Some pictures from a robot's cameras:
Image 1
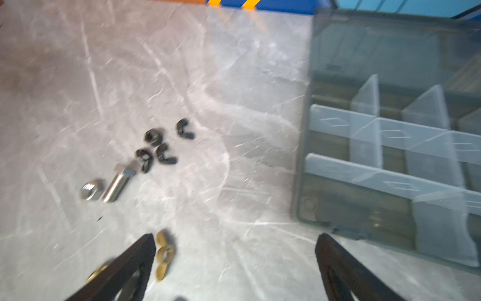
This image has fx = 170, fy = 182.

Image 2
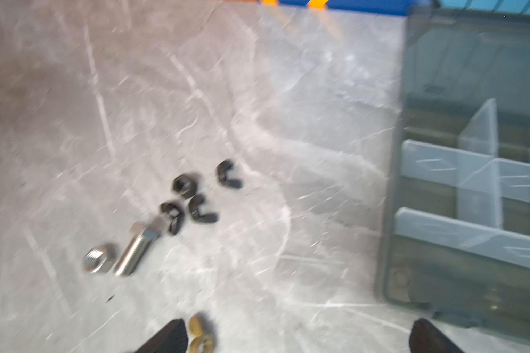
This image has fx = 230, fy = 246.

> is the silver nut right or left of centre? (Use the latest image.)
Left
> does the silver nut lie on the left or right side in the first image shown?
Left
